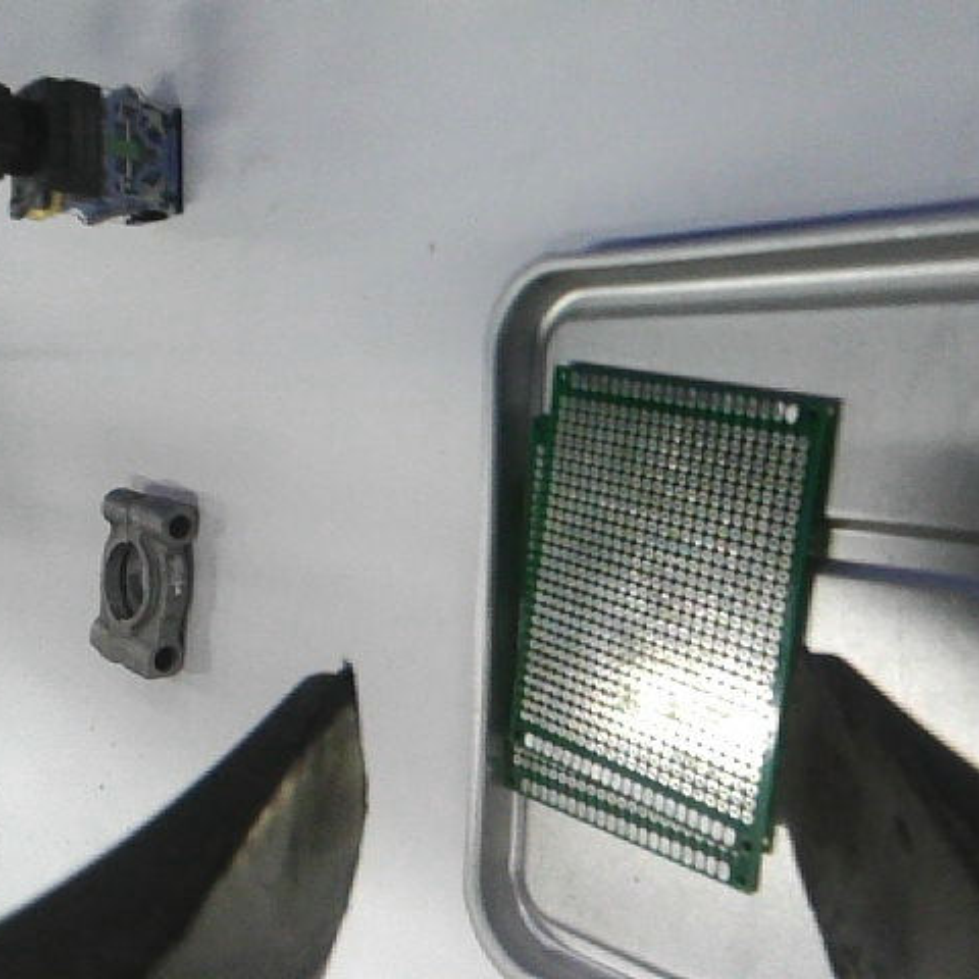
**If you measured the green perforated circuit board located at column 678, row 490 with a tape, what would you get along its longest side? I need it in centimetres. Answer in JSON.**
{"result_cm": 9.0}

